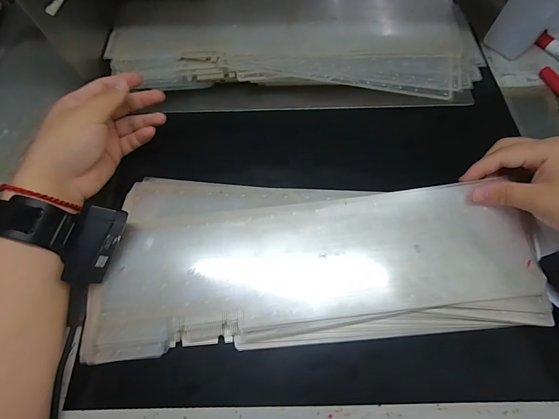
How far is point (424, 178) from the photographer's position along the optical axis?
379 mm

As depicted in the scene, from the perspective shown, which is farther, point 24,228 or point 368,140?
point 368,140

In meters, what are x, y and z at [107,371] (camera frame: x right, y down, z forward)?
(-0.153, 0.145, 0.281)

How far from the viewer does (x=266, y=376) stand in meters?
0.269

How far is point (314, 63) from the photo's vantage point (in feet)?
1.187

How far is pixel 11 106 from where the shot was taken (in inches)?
15.42

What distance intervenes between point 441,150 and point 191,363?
380 millimetres

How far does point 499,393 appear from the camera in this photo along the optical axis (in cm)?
25.8

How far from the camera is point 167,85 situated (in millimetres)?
371

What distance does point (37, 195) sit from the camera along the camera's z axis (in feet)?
0.876

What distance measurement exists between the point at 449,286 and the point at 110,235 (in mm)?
315

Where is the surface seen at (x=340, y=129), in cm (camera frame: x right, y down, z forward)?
(8.3, -10.9, 40.9)

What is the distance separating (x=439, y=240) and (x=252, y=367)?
21.4 cm

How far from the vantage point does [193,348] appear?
0.930 ft

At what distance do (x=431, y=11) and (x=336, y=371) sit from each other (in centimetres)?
44.7

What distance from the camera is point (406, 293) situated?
276mm

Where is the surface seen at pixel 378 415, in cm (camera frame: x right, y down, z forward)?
(8.3, 17.2, 25.5)

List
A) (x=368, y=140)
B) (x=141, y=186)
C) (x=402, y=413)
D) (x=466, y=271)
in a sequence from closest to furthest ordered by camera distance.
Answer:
(x=402, y=413), (x=466, y=271), (x=141, y=186), (x=368, y=140)

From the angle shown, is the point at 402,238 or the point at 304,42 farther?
the point at 304,42

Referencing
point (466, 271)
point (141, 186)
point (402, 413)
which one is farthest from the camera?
point (141, 186)

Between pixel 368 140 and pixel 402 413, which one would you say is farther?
pixel 368 140

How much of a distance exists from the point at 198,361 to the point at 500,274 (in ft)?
0.956

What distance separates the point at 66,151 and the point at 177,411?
247 millimetres
